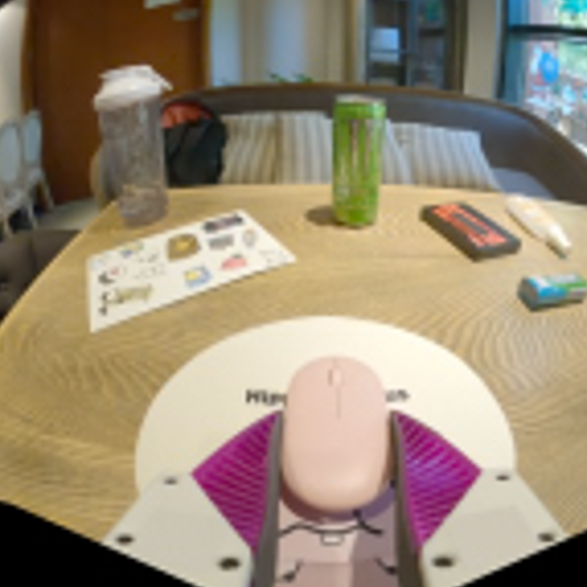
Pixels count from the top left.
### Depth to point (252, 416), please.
21.2 centimetres

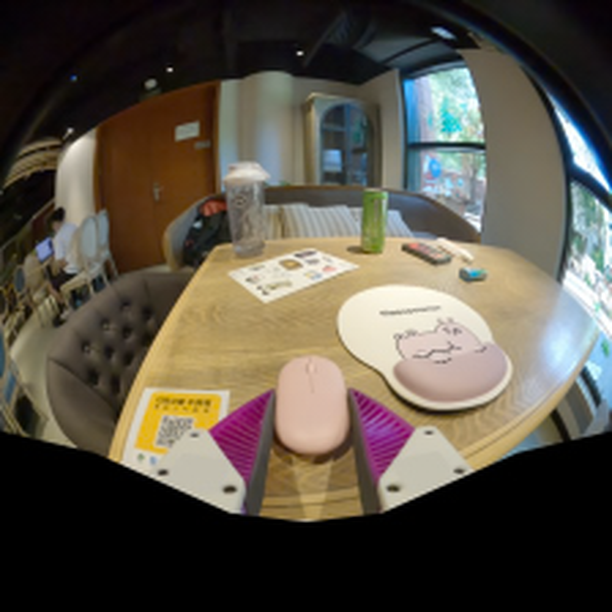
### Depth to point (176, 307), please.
34.7 centimetres

